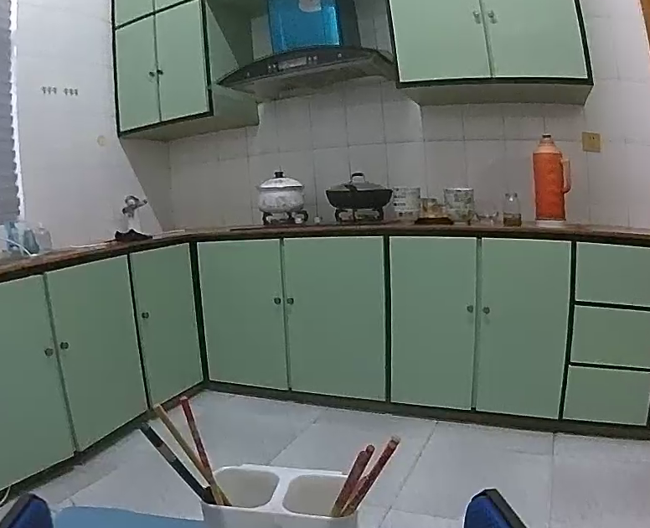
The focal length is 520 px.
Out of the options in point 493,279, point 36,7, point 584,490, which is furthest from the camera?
point 36,7

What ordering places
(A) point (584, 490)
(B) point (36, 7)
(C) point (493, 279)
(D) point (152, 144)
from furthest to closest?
(D) point (152, 144)
(B) point (36, 7)
(C) point (493, 279)
(A) point (584, 490)

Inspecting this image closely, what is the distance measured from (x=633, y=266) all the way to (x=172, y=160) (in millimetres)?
2557

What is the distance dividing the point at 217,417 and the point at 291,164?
1375mm

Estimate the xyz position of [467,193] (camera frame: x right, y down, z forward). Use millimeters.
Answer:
(569, -292, 1993)

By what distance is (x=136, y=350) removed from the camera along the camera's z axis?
2027 millimetres

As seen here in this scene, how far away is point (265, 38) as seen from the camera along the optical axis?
105.63 inches

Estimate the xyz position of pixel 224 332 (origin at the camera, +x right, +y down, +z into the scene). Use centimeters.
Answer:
(-47.9, 32.2, 240.3)

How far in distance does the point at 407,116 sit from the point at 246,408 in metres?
1.598

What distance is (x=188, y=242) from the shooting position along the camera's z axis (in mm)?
2390

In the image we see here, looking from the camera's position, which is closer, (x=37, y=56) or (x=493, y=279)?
(x=493, y=279)

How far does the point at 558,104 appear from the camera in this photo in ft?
7.070

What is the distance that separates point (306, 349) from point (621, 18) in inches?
87.23

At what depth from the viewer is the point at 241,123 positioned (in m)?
2.753

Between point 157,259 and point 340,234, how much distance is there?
2.622 ft

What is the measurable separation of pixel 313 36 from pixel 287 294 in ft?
4.022

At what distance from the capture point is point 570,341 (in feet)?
5.845

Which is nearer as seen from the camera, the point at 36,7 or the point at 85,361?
the point at 85,361

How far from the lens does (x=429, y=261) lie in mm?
1975

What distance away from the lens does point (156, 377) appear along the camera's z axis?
7.000 ft

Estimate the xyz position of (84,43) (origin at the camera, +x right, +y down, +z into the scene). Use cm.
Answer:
(-122.5, -123.9, 236.9)

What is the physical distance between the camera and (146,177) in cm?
284.4
